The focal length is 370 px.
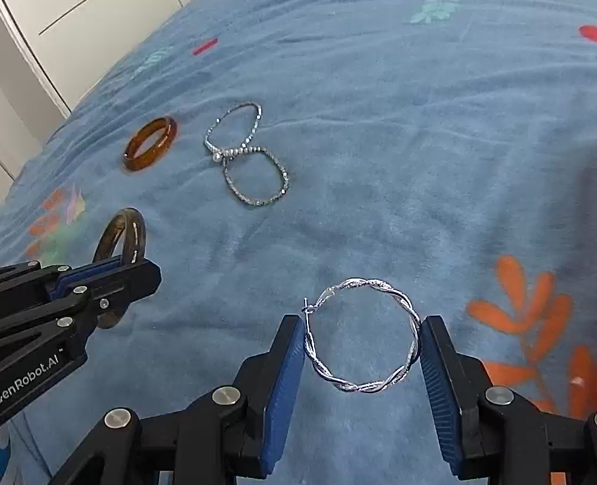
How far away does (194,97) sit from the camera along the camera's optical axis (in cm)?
41.1

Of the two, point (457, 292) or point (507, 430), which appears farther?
point (457, 292)

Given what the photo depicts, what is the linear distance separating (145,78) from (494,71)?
534 millimetres

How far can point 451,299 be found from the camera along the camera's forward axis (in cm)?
17.0

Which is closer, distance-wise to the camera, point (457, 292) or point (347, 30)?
point (457, 292)

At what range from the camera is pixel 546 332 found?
141mm

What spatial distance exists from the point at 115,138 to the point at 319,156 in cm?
32.8

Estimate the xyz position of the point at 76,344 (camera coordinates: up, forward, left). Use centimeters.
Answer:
(-3.9, 12.1, 8.8)

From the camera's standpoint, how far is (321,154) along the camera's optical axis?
263mm

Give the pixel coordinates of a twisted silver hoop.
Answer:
(363, 338)

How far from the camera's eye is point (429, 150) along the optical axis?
0.23 meters

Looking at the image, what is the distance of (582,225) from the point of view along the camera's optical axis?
0.16m

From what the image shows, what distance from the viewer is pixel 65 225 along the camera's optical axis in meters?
0.38

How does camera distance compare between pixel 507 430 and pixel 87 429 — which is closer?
pixel 507 430

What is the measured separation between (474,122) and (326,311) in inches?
6.62

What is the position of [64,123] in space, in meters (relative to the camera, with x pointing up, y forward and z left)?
(0.268, 0.719, 0.567)

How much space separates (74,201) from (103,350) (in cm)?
23.8

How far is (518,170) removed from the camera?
196mm
